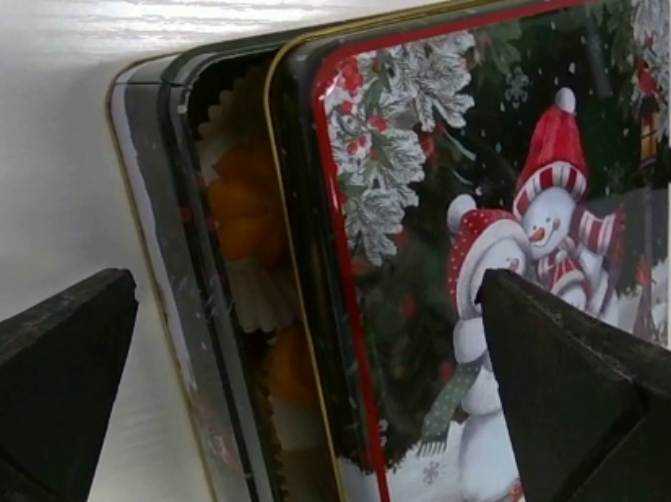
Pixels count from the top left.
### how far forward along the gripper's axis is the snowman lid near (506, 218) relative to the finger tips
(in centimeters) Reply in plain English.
For the fingertips to be even with the snowman lid near (506, 218), the arm must advance 2.9 cm.

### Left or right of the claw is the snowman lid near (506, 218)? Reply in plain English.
To center on the snowman lid near (506, 218), the arm must translate right.

